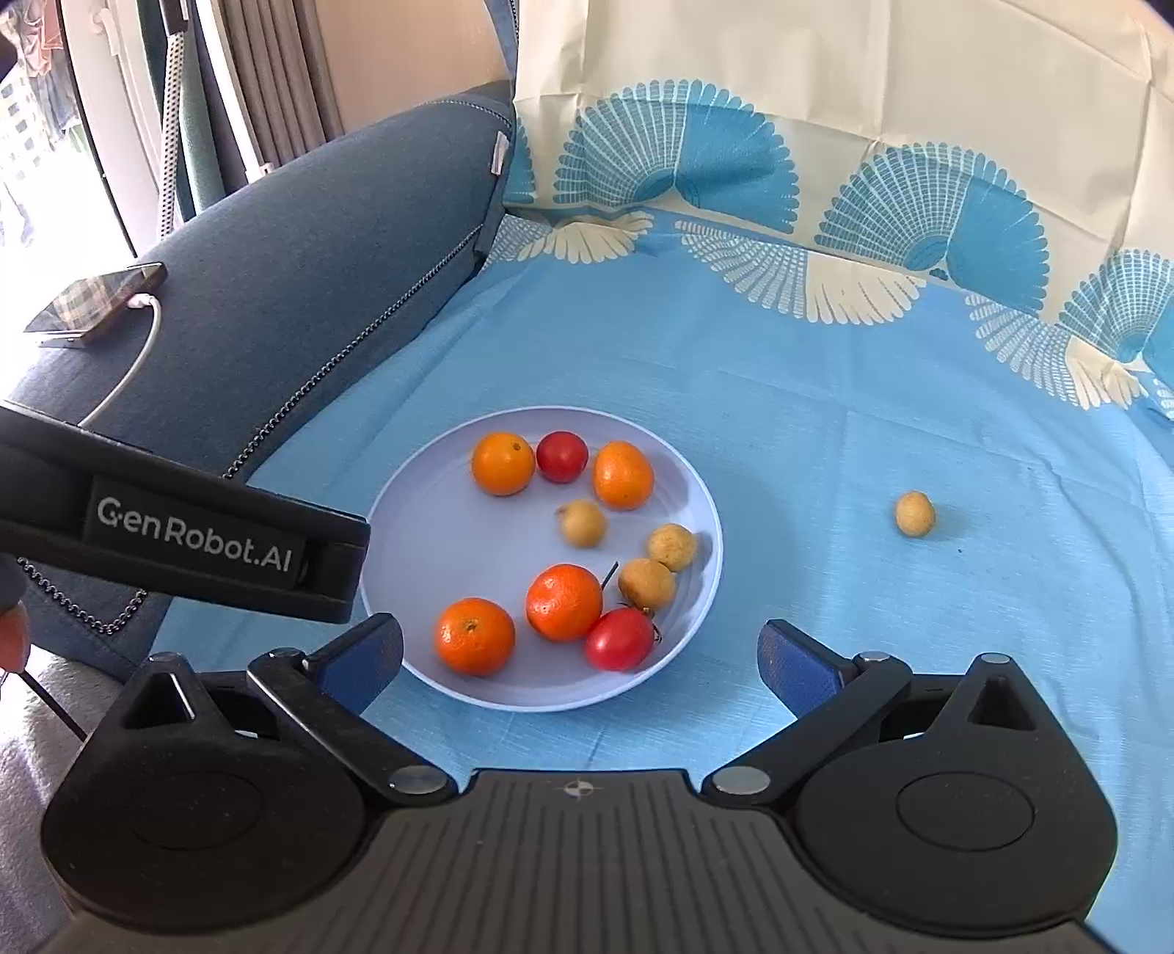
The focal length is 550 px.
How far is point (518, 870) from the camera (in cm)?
4.4
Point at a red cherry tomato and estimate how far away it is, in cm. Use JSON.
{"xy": [560, 455], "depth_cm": 32.5}
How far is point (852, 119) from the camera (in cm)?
39.1
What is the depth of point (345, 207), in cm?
37.4
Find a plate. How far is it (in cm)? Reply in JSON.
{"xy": [446, 541], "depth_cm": 30.7}
